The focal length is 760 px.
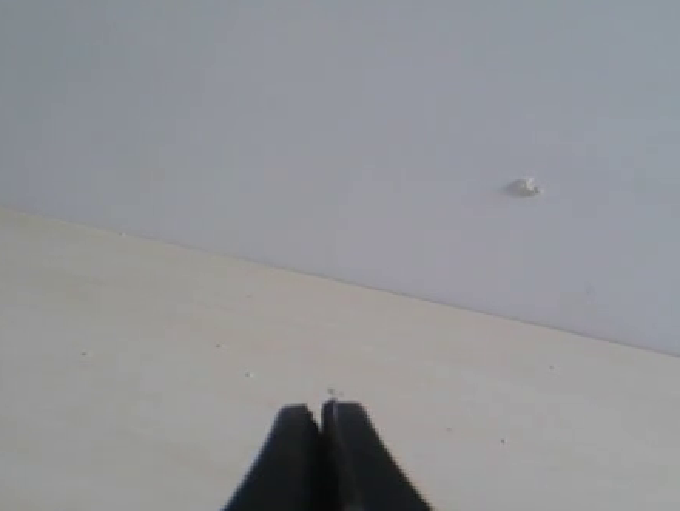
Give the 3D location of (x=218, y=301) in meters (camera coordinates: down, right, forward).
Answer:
(0.038, -0.101, 0.622)

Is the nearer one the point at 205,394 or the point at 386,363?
the point at 205,394

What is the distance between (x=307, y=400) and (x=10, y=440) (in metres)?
0.191

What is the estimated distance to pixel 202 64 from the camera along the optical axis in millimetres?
607

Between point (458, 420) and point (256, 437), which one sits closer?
point (256, 437)

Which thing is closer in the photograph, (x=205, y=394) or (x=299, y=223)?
(x=205, y=394)

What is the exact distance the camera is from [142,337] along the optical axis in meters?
0.551

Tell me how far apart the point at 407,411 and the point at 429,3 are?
0.981ft

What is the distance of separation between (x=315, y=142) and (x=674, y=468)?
36.3 centimetres

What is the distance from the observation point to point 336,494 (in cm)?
9.0

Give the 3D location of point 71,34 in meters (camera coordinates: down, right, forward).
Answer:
(-0.177, -0.215, 0.603)

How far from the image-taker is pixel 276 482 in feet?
0.297

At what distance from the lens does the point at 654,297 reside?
68.3 centimetres

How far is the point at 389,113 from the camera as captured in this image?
2.021 ft

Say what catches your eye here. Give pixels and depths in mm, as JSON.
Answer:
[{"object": "grey wall", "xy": [281, 74], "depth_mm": 607}]

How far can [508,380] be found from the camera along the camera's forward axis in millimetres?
606

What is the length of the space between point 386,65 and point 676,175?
24.9cm

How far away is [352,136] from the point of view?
0.629 meters
